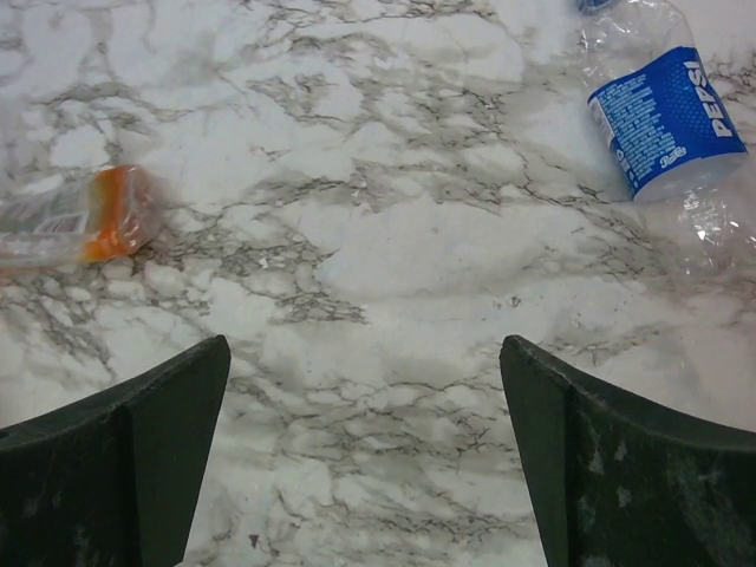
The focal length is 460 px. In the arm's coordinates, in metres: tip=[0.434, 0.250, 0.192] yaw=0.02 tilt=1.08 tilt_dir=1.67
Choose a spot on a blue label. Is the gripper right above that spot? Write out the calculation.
Blue label: pixel (663, 118)
Spot straight below the gripper: (418, 365)
Error right in the image ≈ 0.157 m
Error up in the image ≈ 0.140 m
Image right, in the arm's axes = (cos(yaw), sin(yaw)) = (cos(0.02), sin(0.02)) = (1.000, 0.020)
Image up, in the arm's axes = (-sin(yaw), cos(yaw)) = (-0.020, 1.000)
Move = error right × image right + error up × image up = 0.157 × (1.000, 0.020) + 0.140 × (-0.020, 1.000) = (0.154, 0.143) m
Target = tip + move = (0.434, 0.250) + (0.154, 0.143) = (0.588, 0.393) m
Distance to move = √(0.154² + 0.143²) = 0.210 m
Lined up (within 0.02 m)? 0.210 ≥ 0.02, so no
